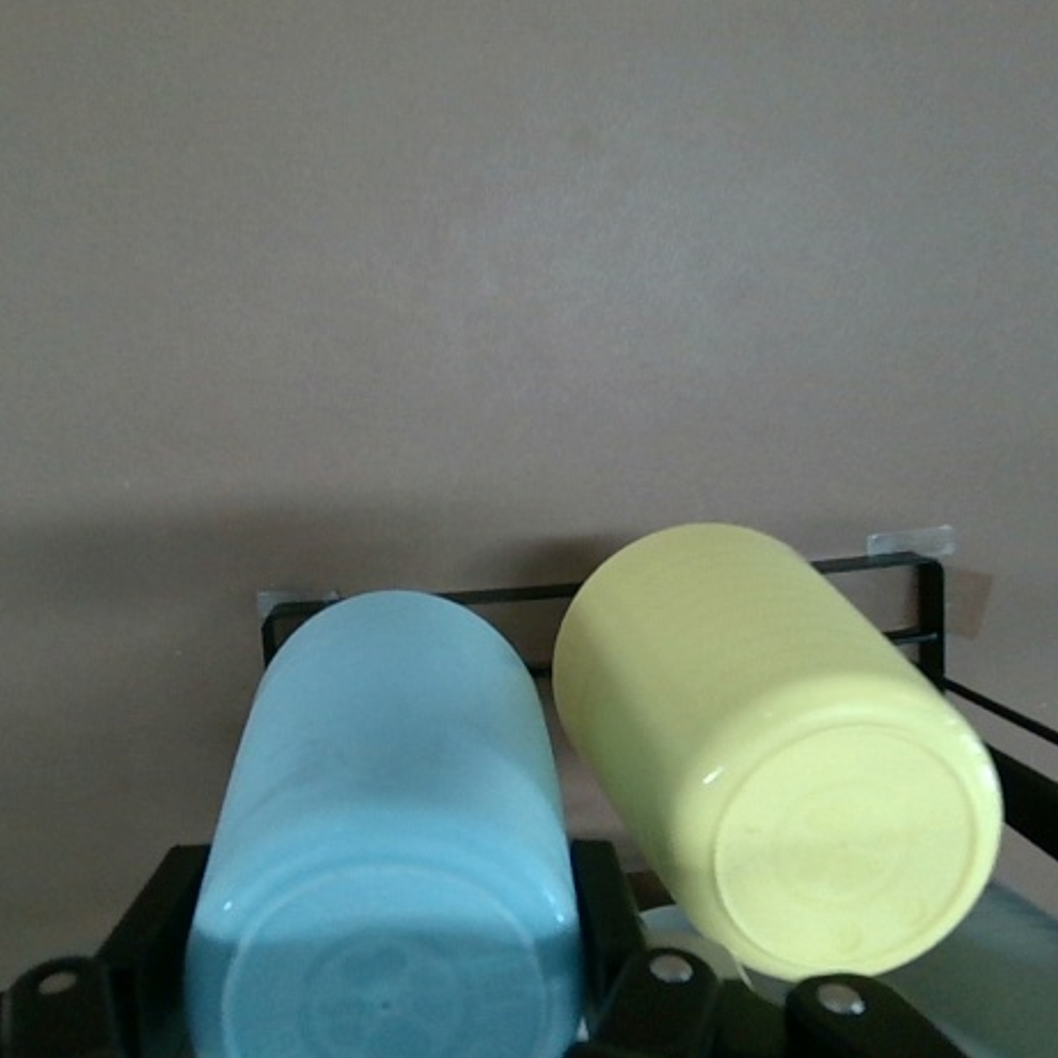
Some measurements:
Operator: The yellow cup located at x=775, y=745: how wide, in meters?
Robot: 0.058 meters
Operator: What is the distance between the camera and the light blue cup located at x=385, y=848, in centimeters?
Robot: 12.0 centimeters
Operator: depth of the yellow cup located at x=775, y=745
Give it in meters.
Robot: 0.140 meters
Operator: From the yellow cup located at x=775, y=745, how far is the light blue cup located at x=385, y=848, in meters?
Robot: 0.064 meters
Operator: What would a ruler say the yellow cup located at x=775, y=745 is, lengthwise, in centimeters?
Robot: 9.6 centimeters
